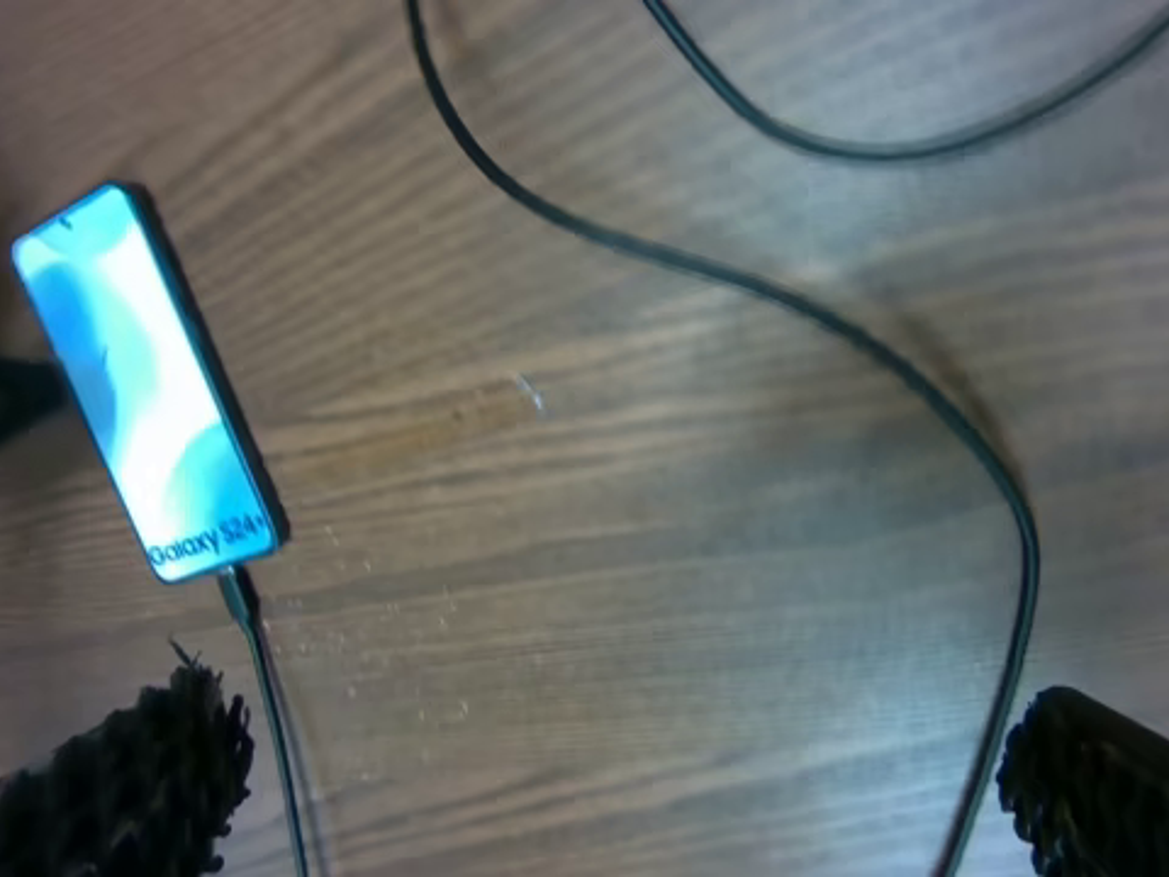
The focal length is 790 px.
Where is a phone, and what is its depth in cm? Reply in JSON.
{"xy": [98, 266], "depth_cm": 31.4}
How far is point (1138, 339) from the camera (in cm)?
22.3
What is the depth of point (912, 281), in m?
0.24
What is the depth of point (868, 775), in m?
0.28
